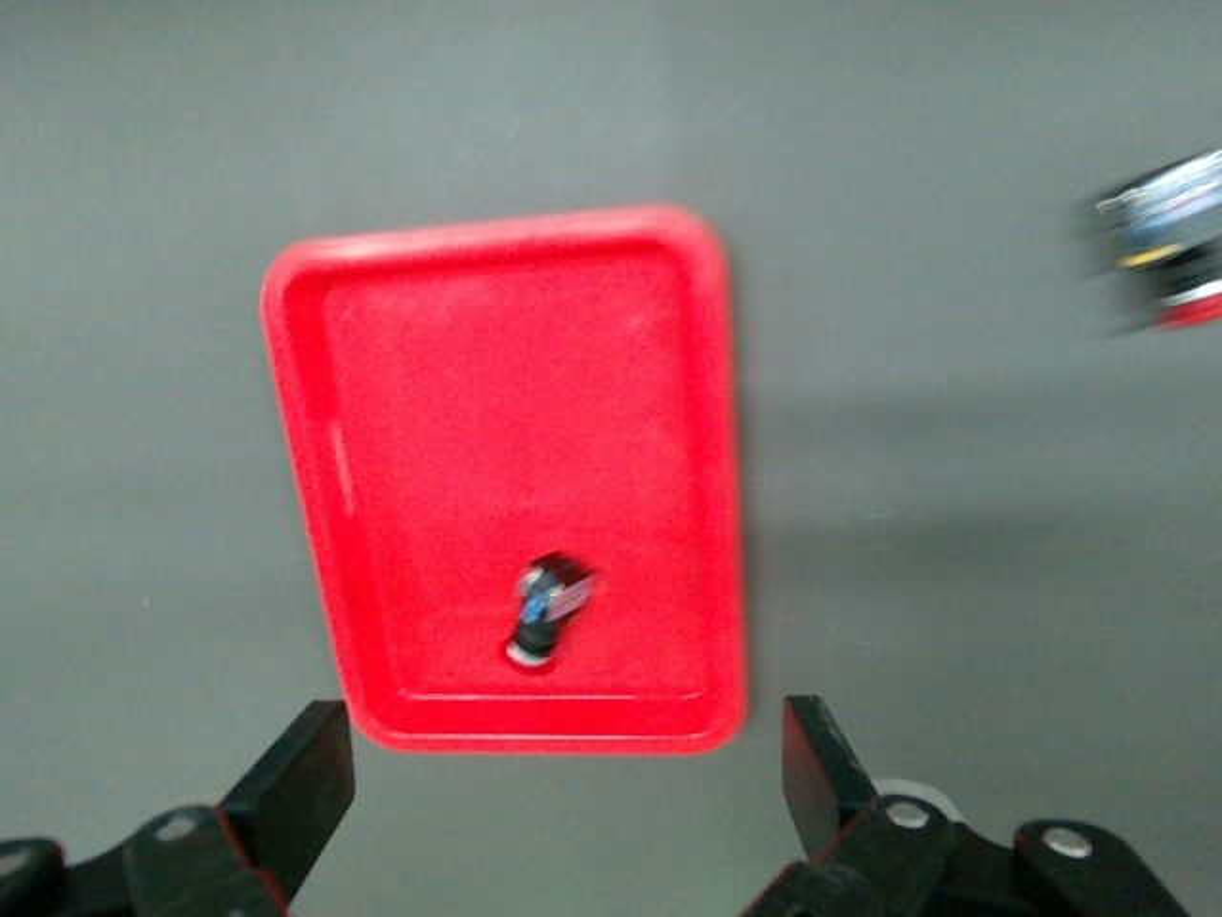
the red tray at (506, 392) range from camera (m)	0.45
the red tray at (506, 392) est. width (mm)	268
